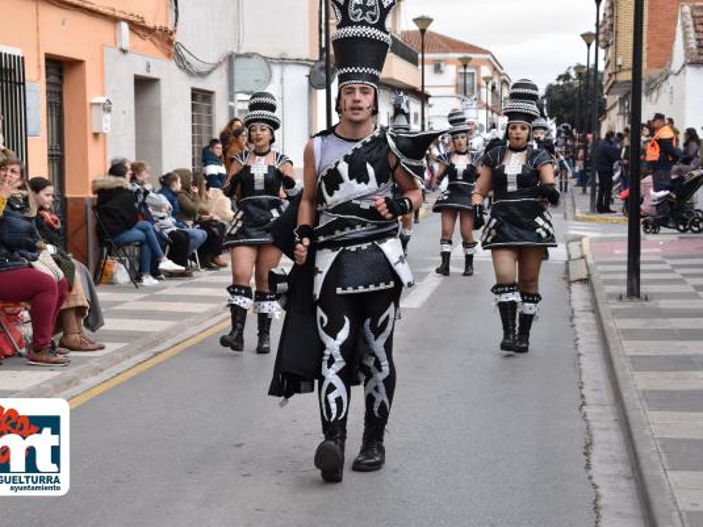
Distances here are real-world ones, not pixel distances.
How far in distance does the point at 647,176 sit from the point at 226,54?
332 inches

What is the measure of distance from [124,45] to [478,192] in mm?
8956

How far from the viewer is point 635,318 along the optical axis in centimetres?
1131

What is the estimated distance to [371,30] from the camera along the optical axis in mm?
6478

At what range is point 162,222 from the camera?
16.1m

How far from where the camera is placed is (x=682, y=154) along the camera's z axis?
23.9 metres

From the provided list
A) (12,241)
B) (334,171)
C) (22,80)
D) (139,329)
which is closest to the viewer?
(334,171)

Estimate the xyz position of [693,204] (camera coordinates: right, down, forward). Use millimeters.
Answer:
(6049, -1047, 21781)

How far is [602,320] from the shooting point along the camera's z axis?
11337 millimetres

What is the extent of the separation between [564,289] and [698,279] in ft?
5.14

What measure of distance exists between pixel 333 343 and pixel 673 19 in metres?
41.8

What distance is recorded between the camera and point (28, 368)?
9.35 m

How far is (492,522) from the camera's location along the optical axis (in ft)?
18.2

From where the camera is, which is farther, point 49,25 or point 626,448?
point 49,25

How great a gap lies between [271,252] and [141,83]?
10.1m

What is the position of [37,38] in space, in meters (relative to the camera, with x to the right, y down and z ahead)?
(-3.87, -2.77, 15.07)

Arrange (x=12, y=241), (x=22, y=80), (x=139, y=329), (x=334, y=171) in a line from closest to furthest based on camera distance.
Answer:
1. (x=334, y=171)
2. (x=12, y=241)
3. (x=139, y=329)
4. (x=22, y=80)

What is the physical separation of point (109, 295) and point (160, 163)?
606cm

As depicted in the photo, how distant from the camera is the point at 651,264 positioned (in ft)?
53.6

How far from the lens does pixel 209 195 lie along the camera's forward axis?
1807 centimetres

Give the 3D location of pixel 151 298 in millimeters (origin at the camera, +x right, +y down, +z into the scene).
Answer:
(-2277, 404, 13962)

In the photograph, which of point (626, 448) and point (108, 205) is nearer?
point (626, 448)

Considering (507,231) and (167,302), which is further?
(167,302)
